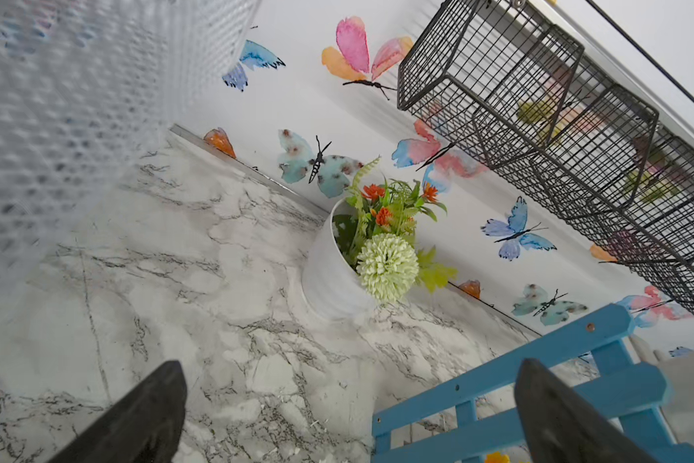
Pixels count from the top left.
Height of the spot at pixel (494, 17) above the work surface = 35.9 cm
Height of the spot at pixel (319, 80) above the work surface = 17.4 cm
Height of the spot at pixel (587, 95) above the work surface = 36.0 cm
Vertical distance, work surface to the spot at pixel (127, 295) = 0.0 cm
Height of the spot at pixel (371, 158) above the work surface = 11.8 cm
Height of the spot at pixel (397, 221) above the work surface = 16.6 cm
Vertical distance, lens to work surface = 37.2 cm
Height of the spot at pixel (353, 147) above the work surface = 11.7 cm
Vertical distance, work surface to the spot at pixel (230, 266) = 0.0 cm
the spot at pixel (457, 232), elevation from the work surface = 8.8 cm
